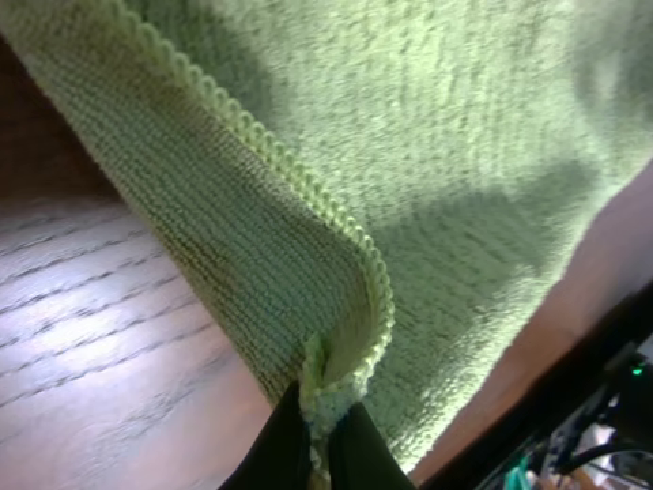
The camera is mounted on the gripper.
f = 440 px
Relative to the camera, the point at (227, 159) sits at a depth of 0.098 m.
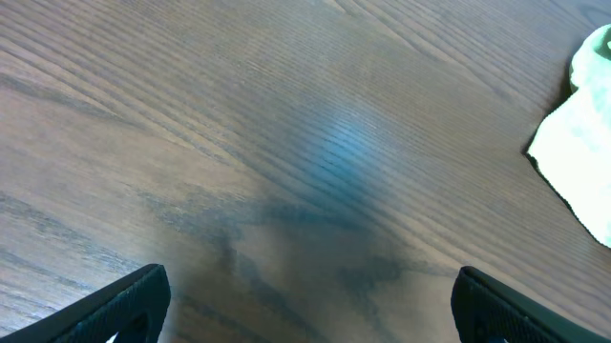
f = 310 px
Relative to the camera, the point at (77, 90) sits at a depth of 0.179 m.
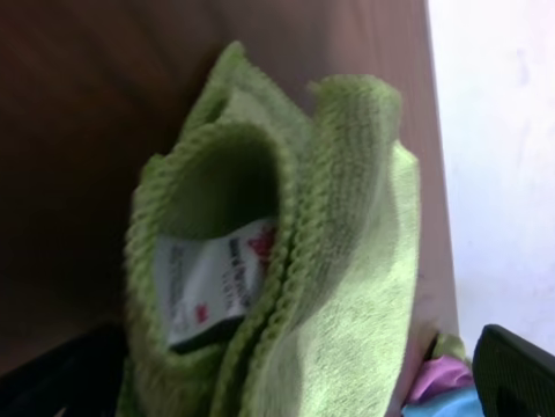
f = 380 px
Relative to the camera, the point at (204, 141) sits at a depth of 0.086 m.
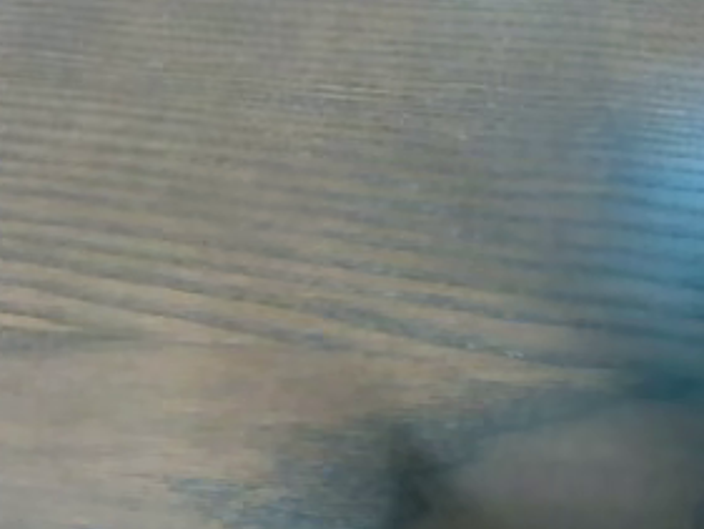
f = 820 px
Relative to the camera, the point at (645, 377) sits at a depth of 0.185 m.
